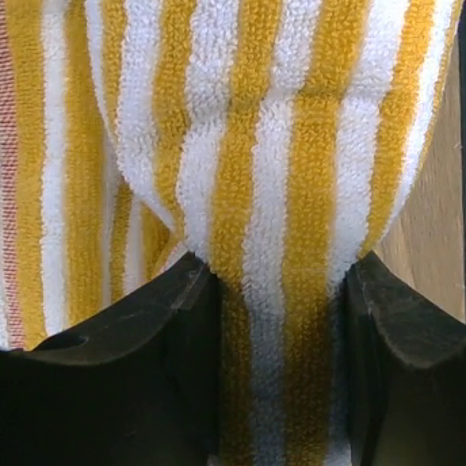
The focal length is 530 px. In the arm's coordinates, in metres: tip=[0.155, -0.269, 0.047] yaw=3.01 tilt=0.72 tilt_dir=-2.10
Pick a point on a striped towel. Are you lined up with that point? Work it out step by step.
Striped towel: pixel (277, 52)
Where the gripper would land if it went straight down: (255, 203)
Offset right in the picture ≈ -0.010 m (measured in the arm's xy plane; from this camera angle, the point appears right of the landing spot)
Offset up in the picture ≈ 0.051 m
Picture right, in the arm's axes = (cos(yaw), sin(yaw)) = (cos(3.01), sin(3.01)) = (-0.991, 0.131)
Picture up, in the arm's axes = (-sin(yaw), cos(yaw)) = (-0.131, -0.991)
Move = offset right × picture right + offset up × picture up = -0.010 × (-0.991, 0.131) + 0.051 × (-0.131, -0.991) = (0.003, -0.052) m
New position = tip + move = (0.155, -0.269) + (0.003, -0.052) = (0.158, -0.321) m
Distance to move = √(0.003² + (-0.052)²) = 0.052 m
Lined up (within 0.02 m)? 0.052 ≥ 0.02, so no
